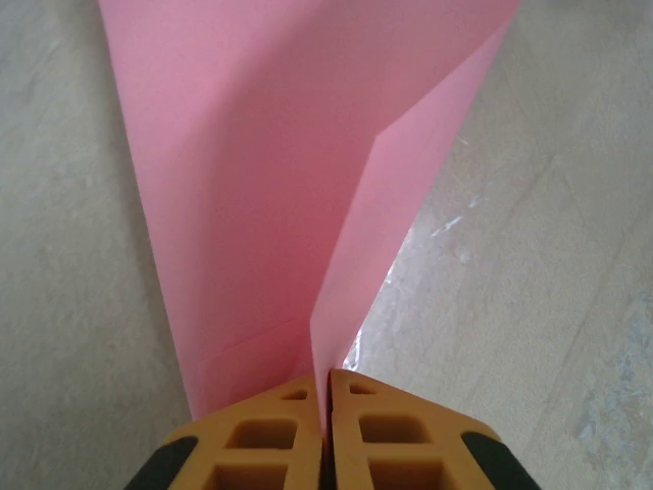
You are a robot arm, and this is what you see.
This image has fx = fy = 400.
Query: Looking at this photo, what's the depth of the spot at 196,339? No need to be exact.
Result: 8 centimeters
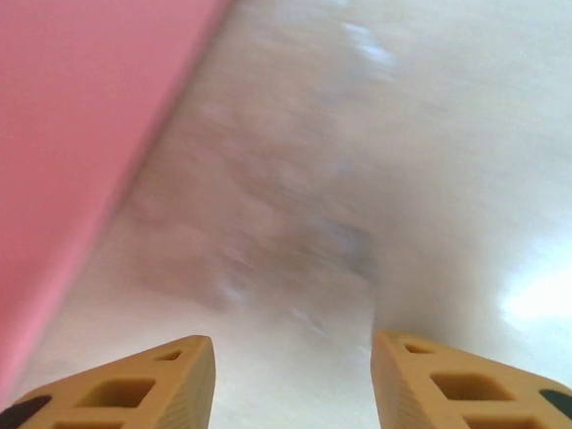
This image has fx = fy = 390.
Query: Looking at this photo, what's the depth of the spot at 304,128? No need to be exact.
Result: 9 centimeters
